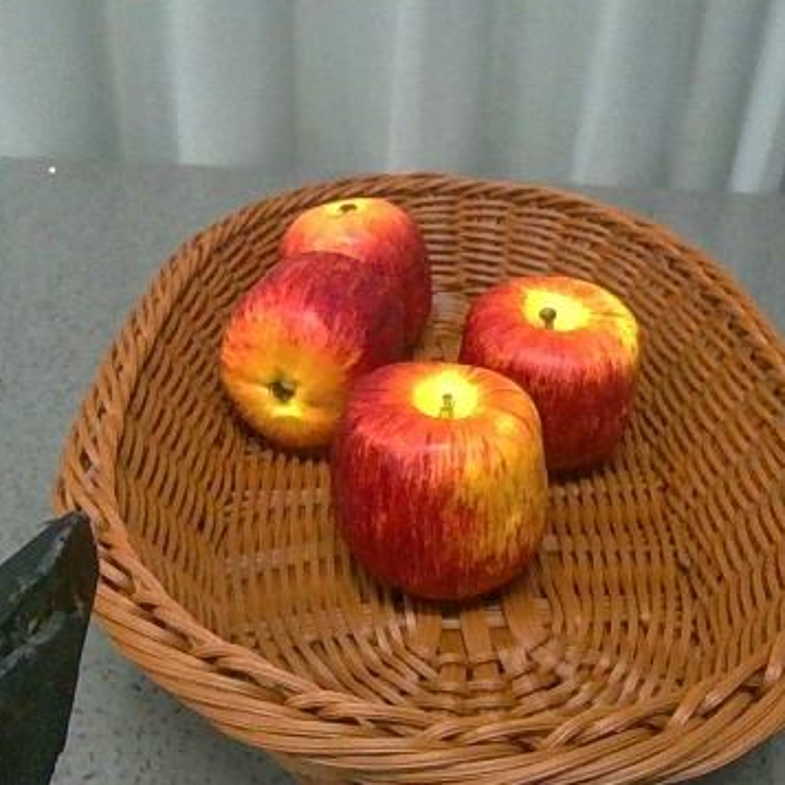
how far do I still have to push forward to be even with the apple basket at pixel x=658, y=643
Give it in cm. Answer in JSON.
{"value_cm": 10.4}
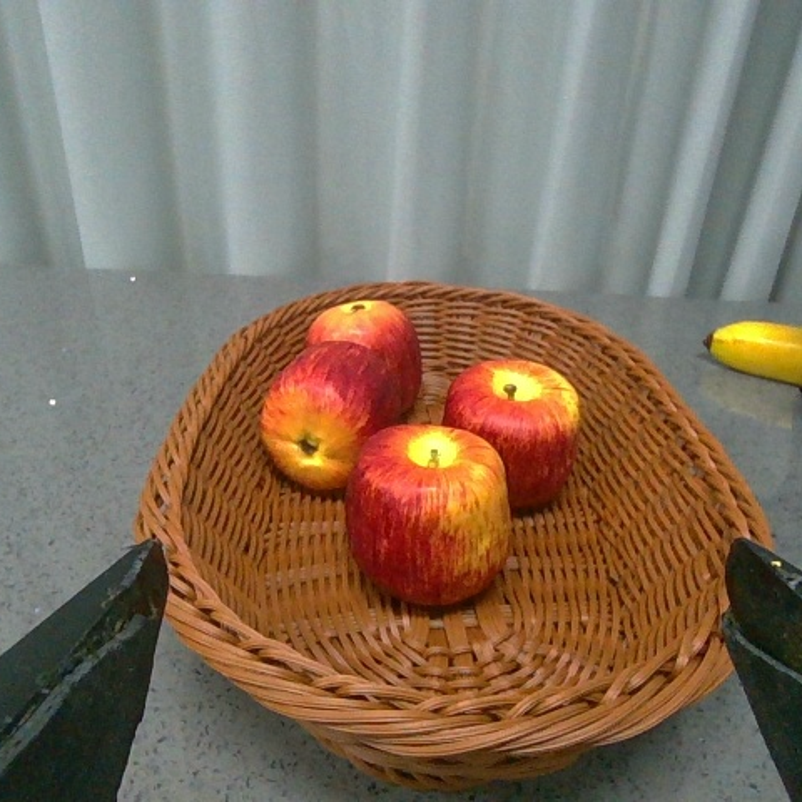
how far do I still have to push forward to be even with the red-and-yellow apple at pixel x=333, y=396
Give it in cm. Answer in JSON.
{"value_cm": 19.3}
